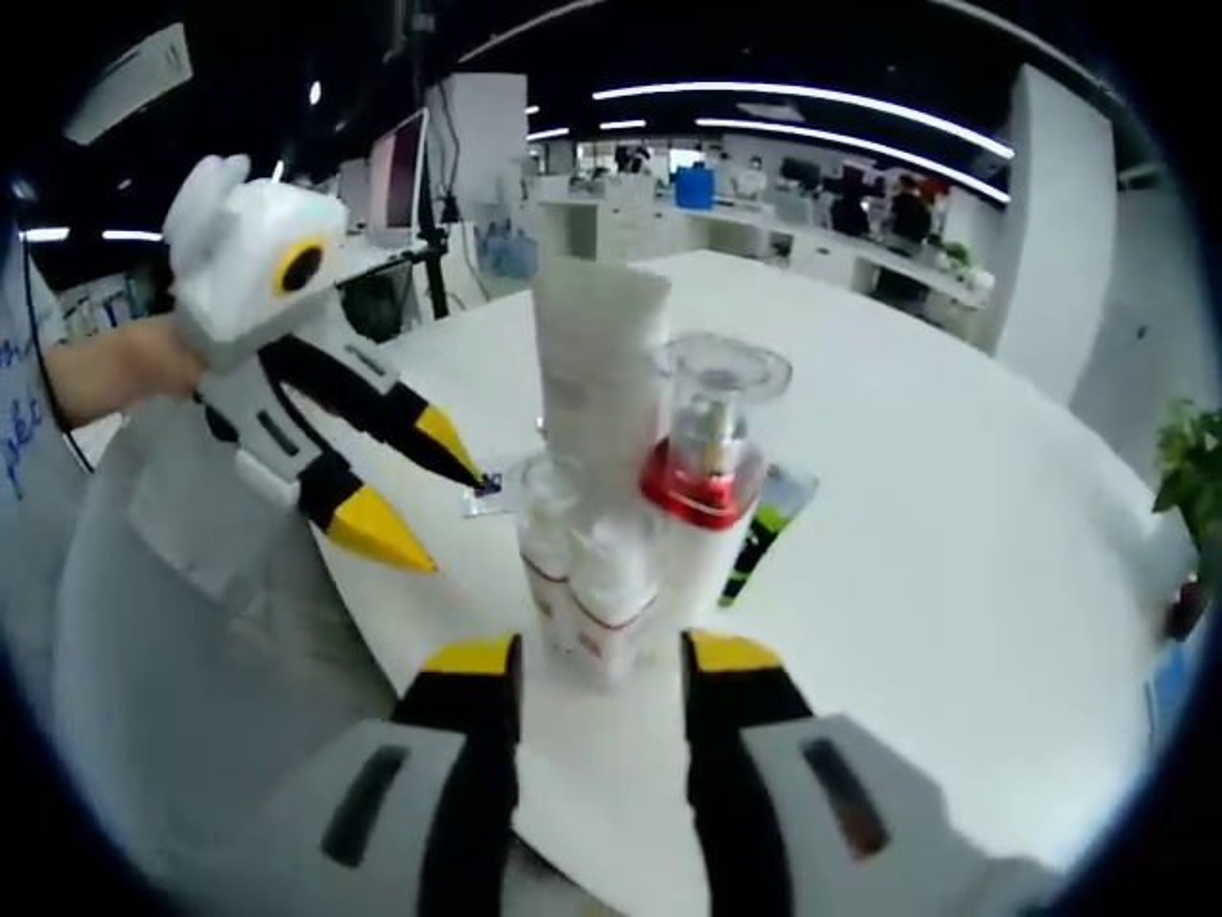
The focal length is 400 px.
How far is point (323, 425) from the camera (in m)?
0.376
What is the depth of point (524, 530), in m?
0.147
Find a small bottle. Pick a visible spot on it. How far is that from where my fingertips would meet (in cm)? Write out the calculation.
Where the fingertips would meet: at (636, 619), depth ≈ 12.8 cm
Small bottle: at (613, 581), depth ≈ 12.6 cm
Forward = object depth - fingertip depth = 12.6 - 12.8 = -0.2 cm
Right of the fingertips ≈ -0.8 cm
Down from the fingertips ≈ -1.4 cm
Distance = √(forward² + right² + down²) = √((-0.2)² + (-0.8)² + (-1.4)²) = 1.6 cm
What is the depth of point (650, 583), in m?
0.136
